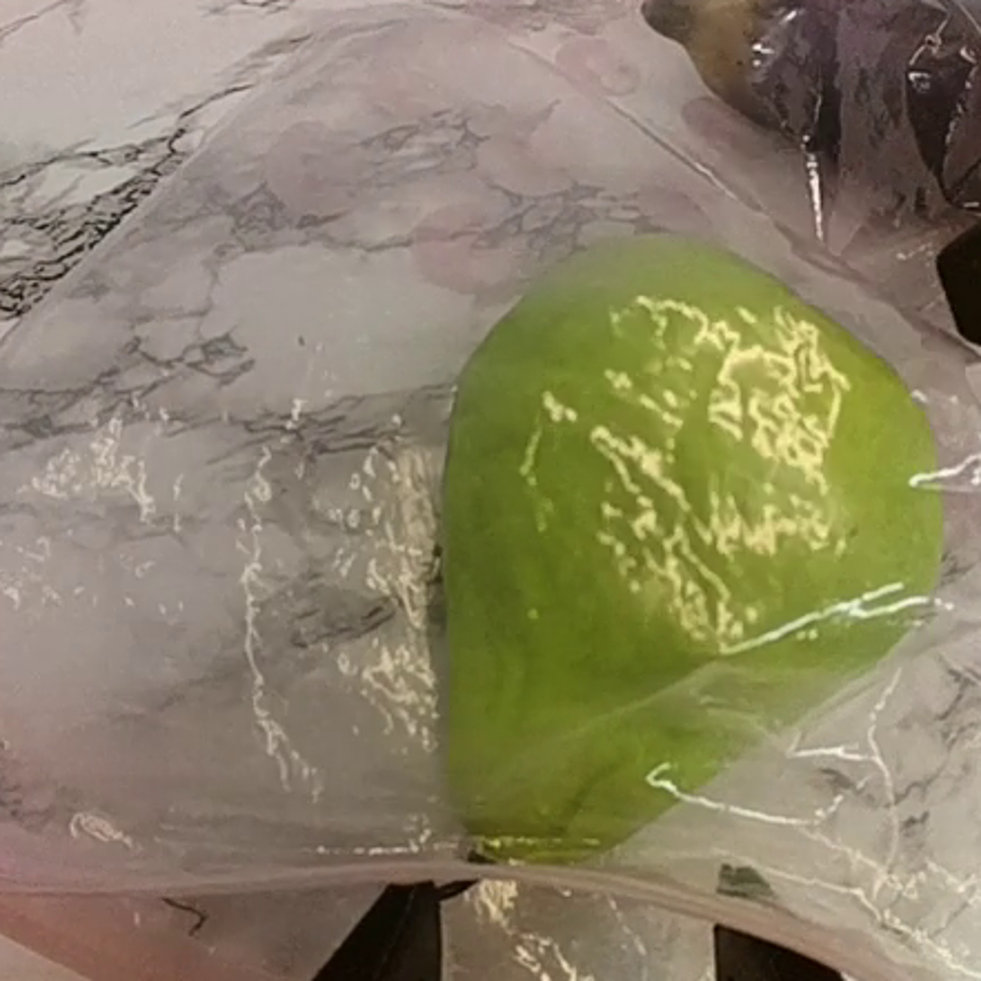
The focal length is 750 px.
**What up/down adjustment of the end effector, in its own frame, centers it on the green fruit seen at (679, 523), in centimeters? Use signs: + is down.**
-5.0

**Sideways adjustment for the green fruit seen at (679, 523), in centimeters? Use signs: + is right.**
+1.2

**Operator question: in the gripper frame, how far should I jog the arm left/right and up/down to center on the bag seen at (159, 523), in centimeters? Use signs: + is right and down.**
[-7.7, -3.4]

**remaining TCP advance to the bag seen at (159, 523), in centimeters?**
4.9

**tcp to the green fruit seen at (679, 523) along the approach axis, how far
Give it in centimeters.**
1.7

